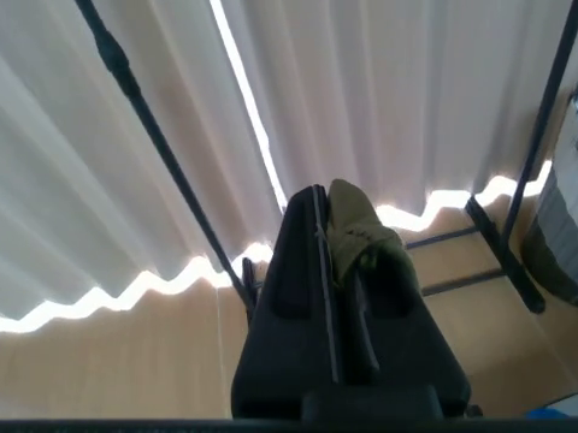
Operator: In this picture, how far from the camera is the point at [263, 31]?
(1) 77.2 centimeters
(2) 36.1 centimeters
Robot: 1
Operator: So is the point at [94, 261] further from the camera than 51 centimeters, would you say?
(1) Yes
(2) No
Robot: 1
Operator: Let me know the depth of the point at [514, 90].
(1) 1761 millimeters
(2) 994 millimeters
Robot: 2
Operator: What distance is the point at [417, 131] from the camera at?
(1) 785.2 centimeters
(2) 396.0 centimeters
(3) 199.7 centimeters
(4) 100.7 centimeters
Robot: 4
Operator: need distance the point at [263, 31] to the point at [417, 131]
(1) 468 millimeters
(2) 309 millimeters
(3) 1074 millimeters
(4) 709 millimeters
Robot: 1
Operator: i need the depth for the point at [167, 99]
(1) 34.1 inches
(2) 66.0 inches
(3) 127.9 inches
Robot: 1
